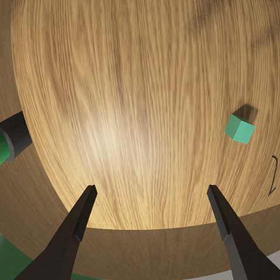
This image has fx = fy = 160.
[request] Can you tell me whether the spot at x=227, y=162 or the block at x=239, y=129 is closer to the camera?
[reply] The block at x=239, y=129 is closest.
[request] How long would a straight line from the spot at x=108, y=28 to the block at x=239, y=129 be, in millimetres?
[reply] The distance is about 235 mm.
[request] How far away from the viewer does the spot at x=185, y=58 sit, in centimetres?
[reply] Depth: 18.5 cm.
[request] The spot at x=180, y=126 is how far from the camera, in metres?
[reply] Around 0.232 m.
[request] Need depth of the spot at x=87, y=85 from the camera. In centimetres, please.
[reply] It's about 21.1 cm away.
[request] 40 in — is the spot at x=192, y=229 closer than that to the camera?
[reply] no
